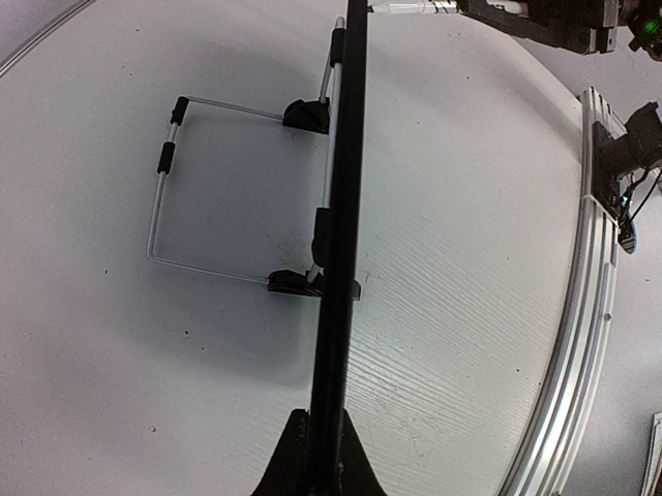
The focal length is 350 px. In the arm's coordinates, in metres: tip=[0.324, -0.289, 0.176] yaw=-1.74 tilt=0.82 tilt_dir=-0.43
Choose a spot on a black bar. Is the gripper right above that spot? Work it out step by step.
Black bar: pixel (334, 328)
Going straight down, the gripper lands at: (262, 382)
Gap right in the picture ≈ -0.008 m, ignoring height (the point only appears right of the landing spot because of the viewpoint)
Gap up in the picture ≈ 0.024 m
Picture right, in the arm's axes = (cos(yaw), sin(yaw)) = (cos(-1.74), sin(-1.74)) = (-0.168, -0.986)
Picture up, in the arm's axes = (-sin(yaw), cos(yaw)) = (0.986, -0.168)
Move = gap right * picture right + gap up * picture up = -0.008 * (-0.168, -0.986) + 0.024 * (0.986, -0.168) = (0.025, 0.004) m
Target = tip + move = (0.324, -0.289) + (0.025, 0.004) = (0.349, -0.285) m
Distance to move = sqrt(0.025^2 + 0.004^2) = 0.025 m
Lined up (within 0.02 m)? 0.025 >= 0.02, so no
